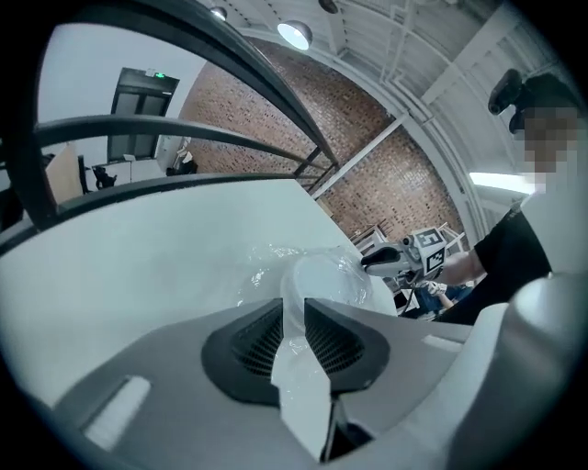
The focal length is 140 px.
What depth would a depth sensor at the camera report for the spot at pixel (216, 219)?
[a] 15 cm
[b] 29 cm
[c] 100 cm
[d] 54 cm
a

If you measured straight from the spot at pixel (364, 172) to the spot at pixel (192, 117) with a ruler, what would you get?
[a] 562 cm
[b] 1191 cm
a

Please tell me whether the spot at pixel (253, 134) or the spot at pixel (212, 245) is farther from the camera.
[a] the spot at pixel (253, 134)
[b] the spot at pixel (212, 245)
a

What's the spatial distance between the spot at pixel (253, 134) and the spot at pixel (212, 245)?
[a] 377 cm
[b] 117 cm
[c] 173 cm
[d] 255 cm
a

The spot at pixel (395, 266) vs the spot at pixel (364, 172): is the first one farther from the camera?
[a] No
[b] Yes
a

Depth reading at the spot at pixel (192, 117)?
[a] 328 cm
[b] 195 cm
a

